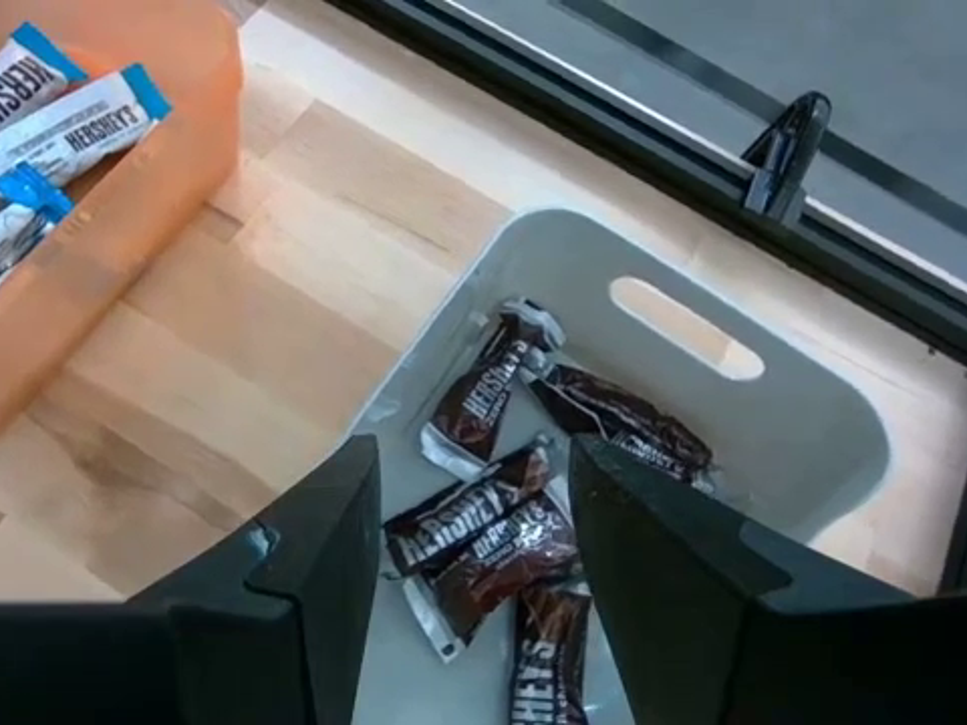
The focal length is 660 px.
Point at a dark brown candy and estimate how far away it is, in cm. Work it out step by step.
Pixel: (550, 621)
Edges: (513, 654), (582, 655)
Size in the image = √((582 − 513)² + (655 − 654)²) = 69 px
Real size ≈ 2.4 cm
Distance from the camera = focal length × real size / size in the image = 660 × 2.4 / 69 = 23.0 cm
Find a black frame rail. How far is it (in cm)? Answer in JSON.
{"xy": [820, 244], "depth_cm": 29.0}
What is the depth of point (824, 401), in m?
0.205
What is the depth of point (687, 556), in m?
0.071
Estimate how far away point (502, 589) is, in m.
0.228
